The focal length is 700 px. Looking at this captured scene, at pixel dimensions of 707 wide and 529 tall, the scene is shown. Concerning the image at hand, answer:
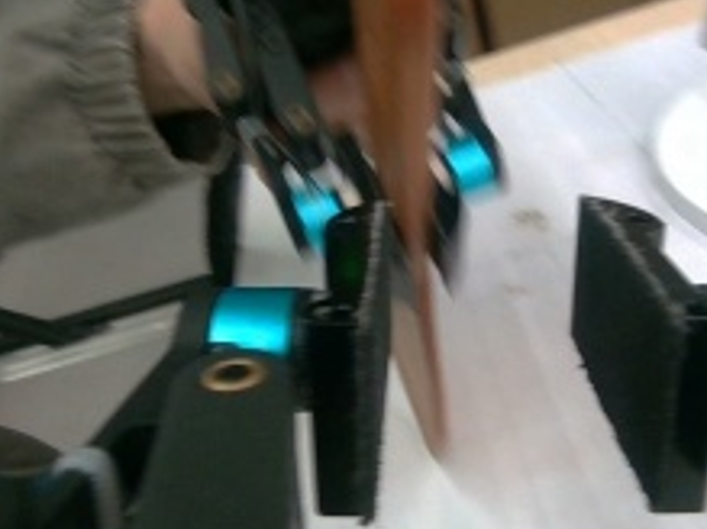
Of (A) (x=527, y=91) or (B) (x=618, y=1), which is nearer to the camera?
(A) (x=527, y=91)

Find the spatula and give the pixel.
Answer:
[395, 40]

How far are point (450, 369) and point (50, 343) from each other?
145.8 centimetres

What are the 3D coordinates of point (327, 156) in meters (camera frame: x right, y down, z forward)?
(-0.006, -0.028, 0.181)

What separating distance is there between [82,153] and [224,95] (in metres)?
0.151

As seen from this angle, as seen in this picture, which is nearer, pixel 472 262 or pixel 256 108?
pixel 256 108

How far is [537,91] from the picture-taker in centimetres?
48.0

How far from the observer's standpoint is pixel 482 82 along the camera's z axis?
0.532 m

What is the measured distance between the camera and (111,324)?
1576 mm

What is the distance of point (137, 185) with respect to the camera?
32.2cm

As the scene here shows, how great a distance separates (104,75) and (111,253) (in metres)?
1.617

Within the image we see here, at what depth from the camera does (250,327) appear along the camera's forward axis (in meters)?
0.082

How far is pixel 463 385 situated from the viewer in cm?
29.9

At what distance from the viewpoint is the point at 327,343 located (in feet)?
0.256

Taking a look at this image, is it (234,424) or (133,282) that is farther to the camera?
(133,282)

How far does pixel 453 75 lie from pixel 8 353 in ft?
5.392

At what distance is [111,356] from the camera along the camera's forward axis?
1.488m

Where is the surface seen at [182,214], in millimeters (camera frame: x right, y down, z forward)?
(-444, -133, 1879)
